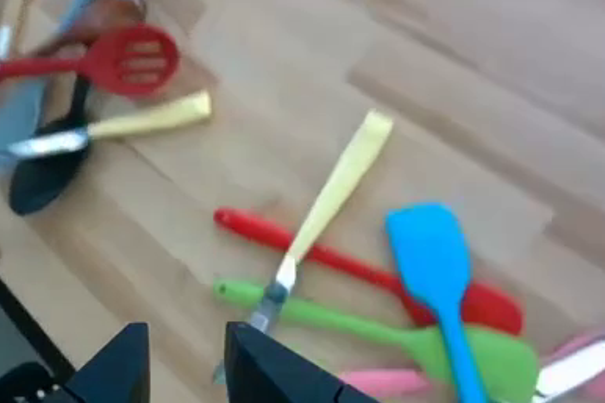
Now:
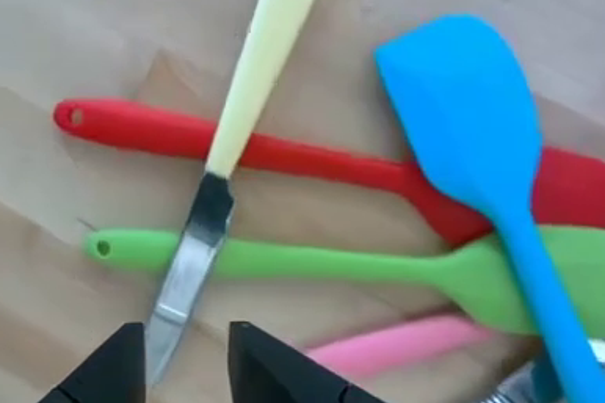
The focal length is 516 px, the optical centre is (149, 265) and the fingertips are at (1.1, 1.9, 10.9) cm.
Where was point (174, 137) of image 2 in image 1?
[273, 236]
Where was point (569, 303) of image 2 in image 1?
[476, 374]
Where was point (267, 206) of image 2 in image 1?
[316, 284]
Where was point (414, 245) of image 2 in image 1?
[395, 322]
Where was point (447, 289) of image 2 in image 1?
[411, 353]
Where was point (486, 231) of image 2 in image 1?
[435, 322]
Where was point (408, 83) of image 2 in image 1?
[403, 234]
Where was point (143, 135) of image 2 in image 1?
[257, 232]
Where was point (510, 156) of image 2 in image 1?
[449, 282]
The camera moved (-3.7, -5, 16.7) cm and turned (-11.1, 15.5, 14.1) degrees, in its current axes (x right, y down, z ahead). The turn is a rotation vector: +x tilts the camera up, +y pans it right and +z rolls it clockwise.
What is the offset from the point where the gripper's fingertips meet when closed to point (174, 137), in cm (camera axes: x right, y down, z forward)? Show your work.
In image 1: (273, 236)
Lens distortion: small
Corrected for the turn = (273, 236) rotated by (11.1, -15.5, -14.1) degrees = (111, 123)
Parallax in x = 111 - 174 = -63 px
Pixels from centre = 111 - 149 = -38 px
Depth = (focal length * move right - pixels from centre * move ahead) / parallax = (516 * (-3.7) - (-38) * 16.7) / (-63) = (-1909.2 - (-634.6)) / (-63) = -1274.6 / (-63) = 20.2 cm
Right of the camera = (x - centre x) * depth / focal length = (174 - 149) * 20.2 / 516 = 1.0 cm
Down from the camera = (y - centre y) * depth / focal length = (137 - 265) * 20.2 / 516 = -5.0 cm
From the fingertips = (right, down, depth) - fingertips = (1.0, -5.0, 20.2) - (1.1, 1.9, 10.9) = (-0.1, -6.9, 9.3) cm
Would the fingertips close on that exact spot? no
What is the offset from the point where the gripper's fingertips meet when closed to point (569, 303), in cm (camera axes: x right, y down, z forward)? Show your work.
In image 1: (476, 374)
Lens distortion: small
Corrected for the turn = (476, 374) rotated by (11.1, -15.5, -14.1) degrees = (307, 210)
Parallax in x = 307 - 569 = -262 px
Pixels from centre = 307 - 149 = 158 px
Depth = (focal length * move right - pixels from centre * move ahead) / parallax = (516 * (-3.7) - 158 * 16.7) / (-262) = (-1909.2 - 2638.6) / (-262) = -4547.8 / (-262) = 17.4 cm
Right of the camera ≈ 14.4 cm
Down from the camera ≈ 1.3 cm
From the fingertips = (right, down, depth) - fingertips = (14.4, 1.3, 17.4) - (1.1, 1.9, 10.9) = (13.3, -0.6, 6.5) cm
Would the fingertips close on that exact spot? no
